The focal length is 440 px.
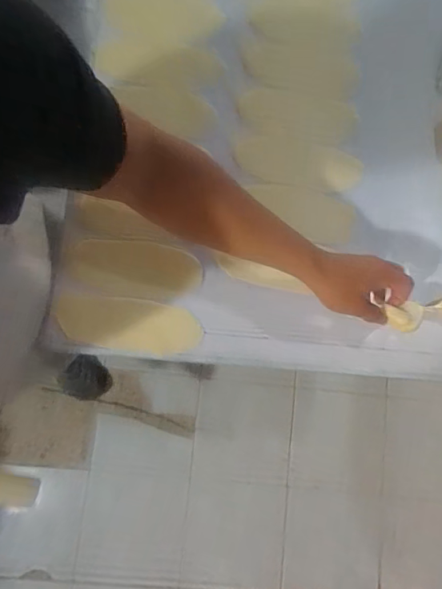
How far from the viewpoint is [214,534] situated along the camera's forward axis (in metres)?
1.440

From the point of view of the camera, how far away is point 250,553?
4.654 ft

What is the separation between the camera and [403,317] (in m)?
0.544

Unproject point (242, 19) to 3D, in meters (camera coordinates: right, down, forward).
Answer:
(0.033, -0.428, 0.690)

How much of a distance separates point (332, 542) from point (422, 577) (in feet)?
0.936

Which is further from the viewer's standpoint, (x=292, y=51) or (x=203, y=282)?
(x=292, y=51)

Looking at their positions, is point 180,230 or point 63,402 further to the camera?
point 63,402

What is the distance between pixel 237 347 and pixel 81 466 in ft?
3.254

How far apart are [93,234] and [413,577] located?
1466 mm

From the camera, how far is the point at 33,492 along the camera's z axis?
735 mm

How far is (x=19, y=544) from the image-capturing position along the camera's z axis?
1325mm

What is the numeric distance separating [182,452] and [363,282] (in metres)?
1.077

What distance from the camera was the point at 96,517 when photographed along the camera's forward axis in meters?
1.355

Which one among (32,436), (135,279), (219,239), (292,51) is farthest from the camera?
(32,436)

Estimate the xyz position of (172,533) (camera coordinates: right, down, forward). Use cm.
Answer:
(-14.6, 72.4, 134.1)

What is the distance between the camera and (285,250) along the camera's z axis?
1.589ft

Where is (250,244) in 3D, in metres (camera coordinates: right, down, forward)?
(0.032, -0.055, 0.485)

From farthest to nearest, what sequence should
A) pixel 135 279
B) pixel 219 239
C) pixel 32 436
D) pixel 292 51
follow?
pixel 32 436, pixel 292 51, pixel 135 279, pixel 219 239

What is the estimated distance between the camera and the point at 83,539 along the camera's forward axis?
1338 mm

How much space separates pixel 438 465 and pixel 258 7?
146.9 centimetres

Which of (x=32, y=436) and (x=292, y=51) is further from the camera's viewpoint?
(x=32, y=436)

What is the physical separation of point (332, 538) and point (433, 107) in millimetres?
1357

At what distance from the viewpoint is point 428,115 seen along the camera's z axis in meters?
0.685
